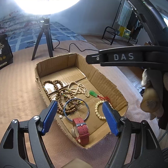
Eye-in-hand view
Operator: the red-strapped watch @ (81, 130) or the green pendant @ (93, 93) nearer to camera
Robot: The red-strapped watch.
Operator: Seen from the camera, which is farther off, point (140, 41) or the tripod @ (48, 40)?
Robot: Point (140, 41).
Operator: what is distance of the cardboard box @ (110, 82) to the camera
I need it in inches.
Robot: About 9.2 inches.
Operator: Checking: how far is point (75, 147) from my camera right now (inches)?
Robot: About 6.0 inches.
